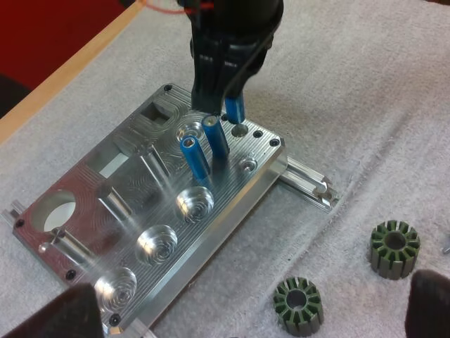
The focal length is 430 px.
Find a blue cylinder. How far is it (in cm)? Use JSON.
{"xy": [190, 144], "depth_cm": 39.6}
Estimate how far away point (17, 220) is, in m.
0.439
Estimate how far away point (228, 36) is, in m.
0.285
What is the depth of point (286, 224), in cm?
43.5
